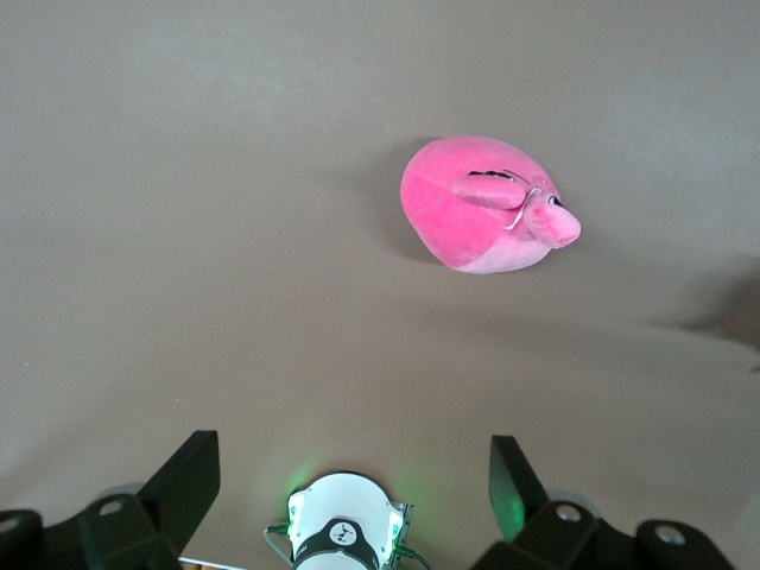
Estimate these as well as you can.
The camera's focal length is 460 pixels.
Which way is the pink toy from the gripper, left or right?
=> right
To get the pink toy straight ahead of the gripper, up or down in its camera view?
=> up
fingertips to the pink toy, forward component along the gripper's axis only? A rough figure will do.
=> 266mm
